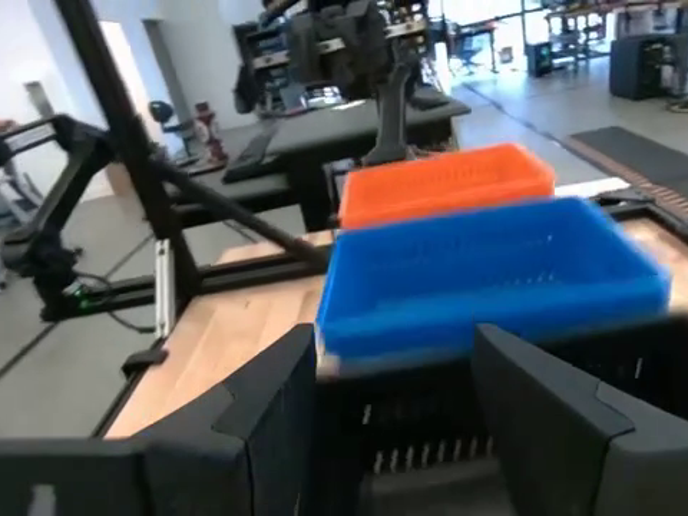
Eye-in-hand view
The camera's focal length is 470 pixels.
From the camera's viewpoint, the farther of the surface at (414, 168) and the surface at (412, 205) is the surface at (414, 168).
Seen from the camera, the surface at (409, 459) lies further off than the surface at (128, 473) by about 17.4 cm.
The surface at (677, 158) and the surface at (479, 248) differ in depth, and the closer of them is the surface at (479, 248).
